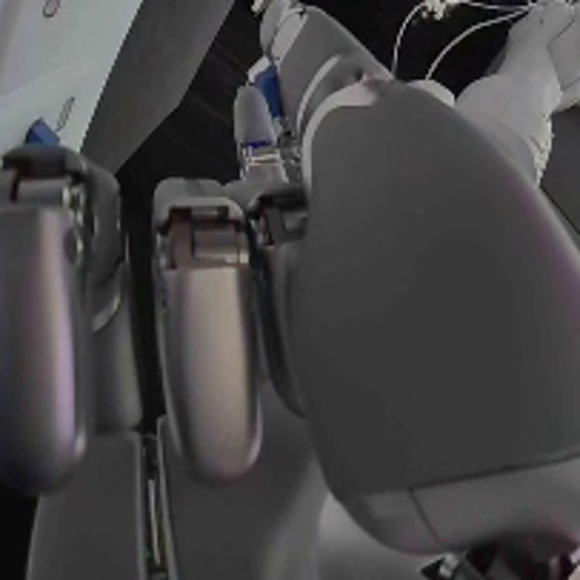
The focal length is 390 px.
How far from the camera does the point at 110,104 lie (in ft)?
1.258

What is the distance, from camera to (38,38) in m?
0.159

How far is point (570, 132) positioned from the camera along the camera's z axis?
6.257ft

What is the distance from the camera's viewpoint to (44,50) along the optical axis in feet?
0.564

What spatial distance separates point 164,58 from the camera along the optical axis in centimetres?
47.7
